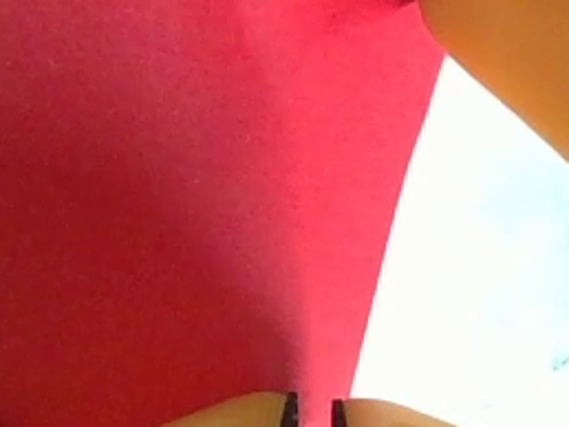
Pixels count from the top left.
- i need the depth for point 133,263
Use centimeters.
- 8.1 centimeters.
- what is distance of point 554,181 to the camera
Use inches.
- 5.1 inches.
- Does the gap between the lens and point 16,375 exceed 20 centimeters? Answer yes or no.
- No.
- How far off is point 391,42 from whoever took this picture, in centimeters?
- 9.1 centimeters.
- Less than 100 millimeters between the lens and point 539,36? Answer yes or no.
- Yes.
